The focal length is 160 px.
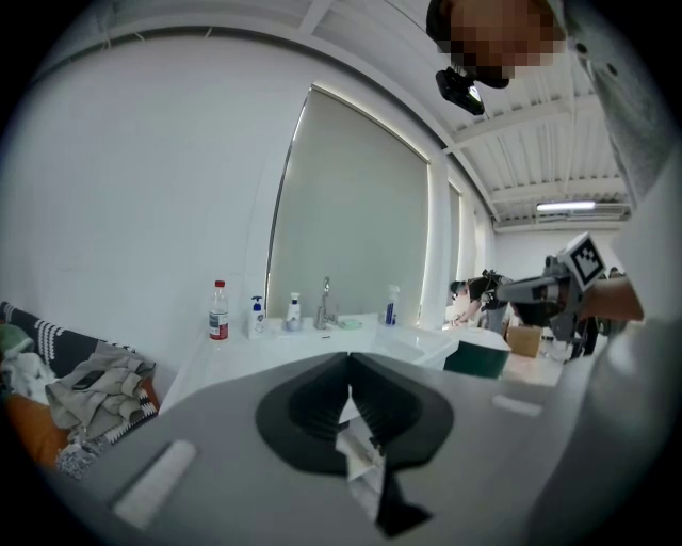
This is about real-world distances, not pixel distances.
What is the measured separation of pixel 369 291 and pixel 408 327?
42.8 centimetres

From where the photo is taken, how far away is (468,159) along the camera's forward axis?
5.337 ft

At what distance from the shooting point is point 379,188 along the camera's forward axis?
1.221 meters

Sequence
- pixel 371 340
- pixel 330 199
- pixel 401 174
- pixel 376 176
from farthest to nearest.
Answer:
pixel 401 174 → pixel 376 176 → pixel 330 199 → pixel 371 340

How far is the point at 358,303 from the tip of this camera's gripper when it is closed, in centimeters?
107.1

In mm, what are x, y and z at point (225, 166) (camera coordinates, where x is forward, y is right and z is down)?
(537, -519, -465)

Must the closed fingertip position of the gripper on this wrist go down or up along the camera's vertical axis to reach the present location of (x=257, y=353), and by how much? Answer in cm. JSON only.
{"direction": "down", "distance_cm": 20.9}

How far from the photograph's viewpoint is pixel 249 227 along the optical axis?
24.43 inches

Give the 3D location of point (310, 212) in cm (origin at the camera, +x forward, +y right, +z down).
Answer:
(93.5, -20.0, -36.5)

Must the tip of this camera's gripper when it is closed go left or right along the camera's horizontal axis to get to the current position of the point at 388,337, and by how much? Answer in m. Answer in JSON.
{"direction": "right", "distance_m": 0.213}

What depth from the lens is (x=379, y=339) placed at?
2.512ft

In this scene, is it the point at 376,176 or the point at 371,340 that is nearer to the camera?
the point at 371,340

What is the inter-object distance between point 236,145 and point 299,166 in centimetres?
40.8

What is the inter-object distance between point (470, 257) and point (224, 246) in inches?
114.23

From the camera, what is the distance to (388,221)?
1.283 meters

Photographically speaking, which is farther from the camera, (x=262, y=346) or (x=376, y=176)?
(x=376, y=176)

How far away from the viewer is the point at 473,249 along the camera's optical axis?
6.844ft

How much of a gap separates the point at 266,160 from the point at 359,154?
2.606ft

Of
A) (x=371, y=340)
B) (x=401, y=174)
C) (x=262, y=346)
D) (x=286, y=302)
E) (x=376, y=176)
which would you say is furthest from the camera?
(x=401, y=174)

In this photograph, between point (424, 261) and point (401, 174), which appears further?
point (424, 261)

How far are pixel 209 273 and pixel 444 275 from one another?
75.68 inches

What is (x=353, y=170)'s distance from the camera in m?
1.078

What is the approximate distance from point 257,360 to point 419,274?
158.3cm

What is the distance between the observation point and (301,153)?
0.870 metres

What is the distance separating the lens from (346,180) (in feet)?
3.463

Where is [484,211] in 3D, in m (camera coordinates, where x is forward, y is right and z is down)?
(2.579, 2.918, -1.261)

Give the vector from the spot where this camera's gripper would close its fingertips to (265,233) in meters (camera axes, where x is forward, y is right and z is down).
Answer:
(0.548, -0.350, -0.227)
